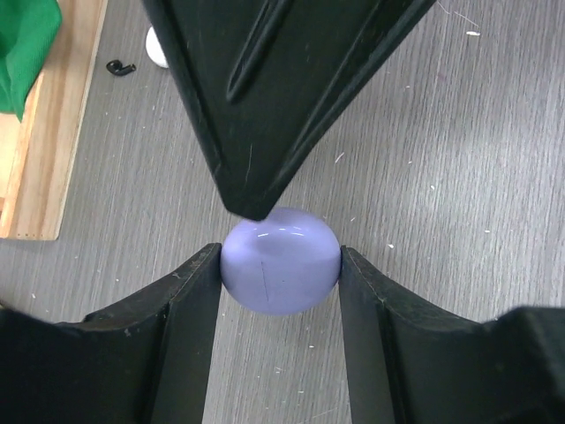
closer to camera (point (425, 323) vs point (137, 51))	Point (425, 323).
closer to camera (point (47, 144) vs point (505, 237))	Point (505, 237).
closer to camera (point (353, 37) vs point (23, 54))	Point (353, 37).
point (425, 323) distance from point (23, 54)	0.418 meters.
